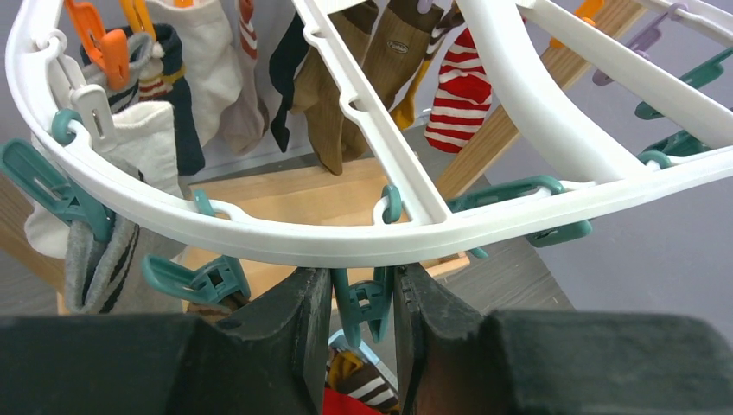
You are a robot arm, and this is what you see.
Prompt: Which object lies further away from the lens, point <55, 52> or point <490, 41>? Answer in a sentence.
Response: Point <490, 41> is further away.

Prompt: Which object lies further away from the lens, point <670, 172> or point <667, 384>? Answer in a sentence.
Response: Point <670, 172> is further away.

Prompt: Which object lies further away from the lens, point <334, 263> or point <332, 196>? Answer in a sentence.
Response: Point <332, 196> is further away.

Prompt: What's the range from the camera to point <382, 126>? [centimeters] Tell me briefly.
Response: Roughly 14.2 cm from the viewpoint.

Prompt: How far would I have to move to get from point <55, 52> to point <490, 41> in a straight line? [centimeters] Tell me briefly.
Response: Around 18.1 cm, point to point.

